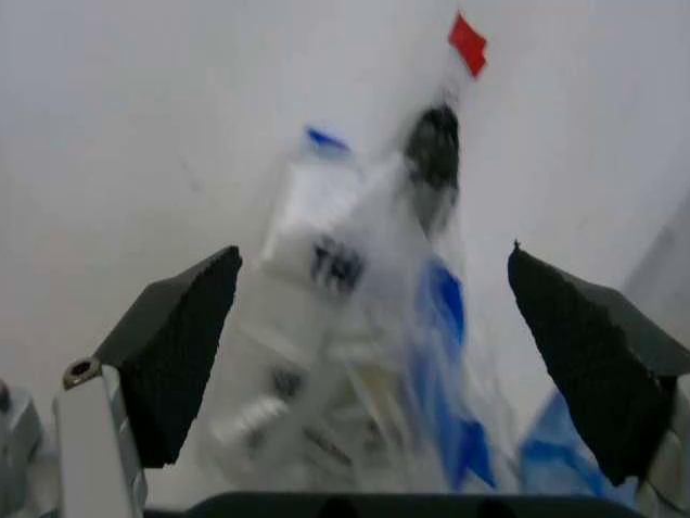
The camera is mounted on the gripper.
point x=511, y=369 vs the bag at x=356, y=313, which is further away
Farther: point x=511, y=369
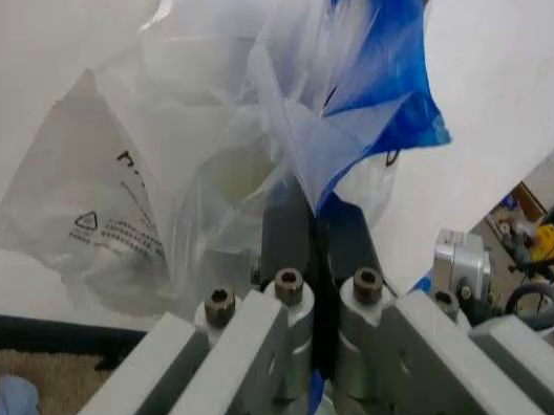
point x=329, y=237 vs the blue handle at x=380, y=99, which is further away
Farther: the blue handle at x=380, y=99
